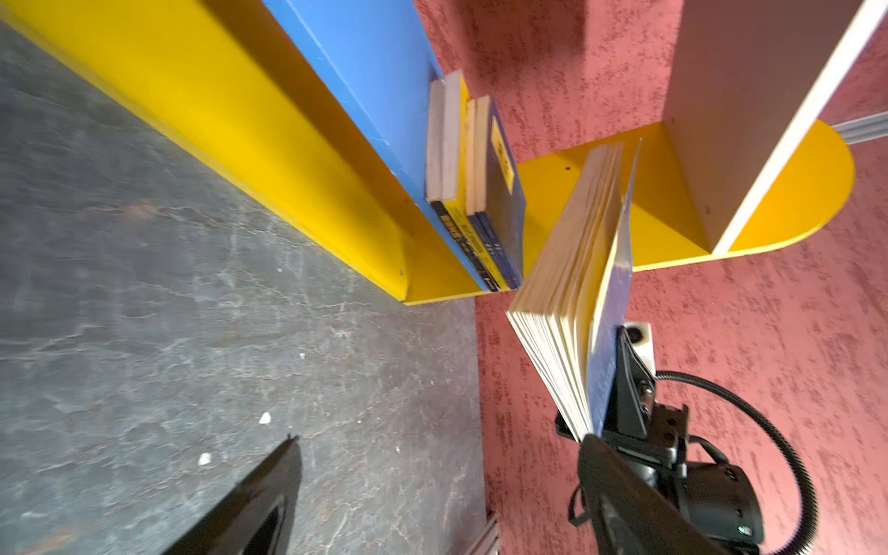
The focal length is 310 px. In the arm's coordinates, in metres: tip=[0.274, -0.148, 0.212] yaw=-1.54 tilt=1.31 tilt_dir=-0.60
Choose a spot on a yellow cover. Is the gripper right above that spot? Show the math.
Yellow cover: at (454, 205)
Spot straight below the gripper: (95, 448)
Error right in the image ≈ 0.105 m
Error up in the image ≈ 0.167 m
Image right, in the arm's axes = (cos(yaw), sin(yaw)) = (cos(-1.54), sin(-1.54)) = (0.031, -1.000)
Image up, in the arm's axes = (-sin(yaw), cos(yaw)) = (1.000, 0.031)
Move = error right × image right + error up × image up = 0.105 × (0.031, -1.000) + 0.167 × (1.000, 0.031) = (0.170, -0.100) m
Target = tip + move = (0.274, -0.148) + (0.170, -0.100) = (0.444, -0.248) m
Distance to move = √(0.170² + (-0.100)²) = 0.197 m
Lined up (within 0.02 m)? 0.197 ≥ 0.02, so no
